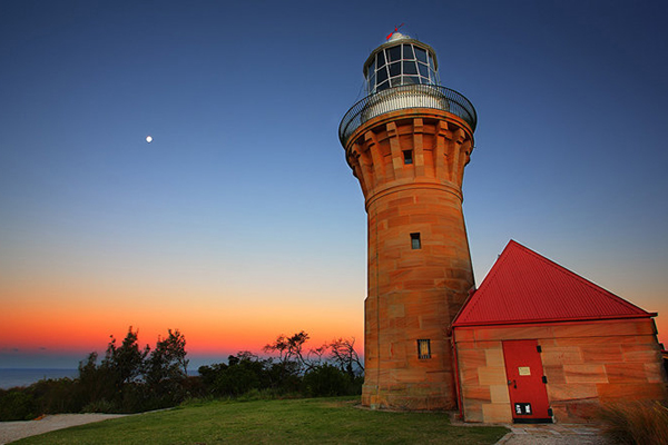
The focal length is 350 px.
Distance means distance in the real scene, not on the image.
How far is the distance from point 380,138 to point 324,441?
12624 mm

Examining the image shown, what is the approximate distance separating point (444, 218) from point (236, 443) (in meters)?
11.6

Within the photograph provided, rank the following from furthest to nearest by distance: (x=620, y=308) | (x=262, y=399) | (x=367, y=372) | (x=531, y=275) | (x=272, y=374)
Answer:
1. (x=272, y=374)
2. (x=262, y=399)
3. (x=367, y=372)
4. (x=531, y=275)
5. (x=620, y=308)

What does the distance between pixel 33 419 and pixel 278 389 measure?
1290cm

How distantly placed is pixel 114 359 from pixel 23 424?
13985mm

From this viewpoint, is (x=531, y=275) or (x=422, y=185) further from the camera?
(x=422, y=185)

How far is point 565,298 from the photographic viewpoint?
420 inches

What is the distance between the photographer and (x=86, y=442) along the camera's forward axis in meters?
9.00

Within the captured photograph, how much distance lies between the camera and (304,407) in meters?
14.8

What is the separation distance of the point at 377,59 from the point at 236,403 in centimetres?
2057

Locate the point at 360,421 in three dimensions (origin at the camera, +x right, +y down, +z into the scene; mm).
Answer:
(792, 6015, 10695)

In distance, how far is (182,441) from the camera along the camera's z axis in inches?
340

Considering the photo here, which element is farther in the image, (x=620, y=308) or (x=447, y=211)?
(x=447, y=211)

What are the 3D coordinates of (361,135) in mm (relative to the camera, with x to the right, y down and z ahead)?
(1321, -4232, 17109)

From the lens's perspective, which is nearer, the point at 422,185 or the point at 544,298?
the point at 544,298

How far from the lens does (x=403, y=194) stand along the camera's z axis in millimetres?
15844

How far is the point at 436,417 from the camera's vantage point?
11031 millimetres

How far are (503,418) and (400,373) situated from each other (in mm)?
4123

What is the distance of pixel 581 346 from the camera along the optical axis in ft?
32.3

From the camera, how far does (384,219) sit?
1611 cm

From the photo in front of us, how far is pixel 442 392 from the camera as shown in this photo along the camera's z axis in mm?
12703

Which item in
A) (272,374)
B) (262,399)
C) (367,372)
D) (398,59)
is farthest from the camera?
(272,374)

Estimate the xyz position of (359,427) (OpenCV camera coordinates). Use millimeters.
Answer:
(682, 5595, 9625)
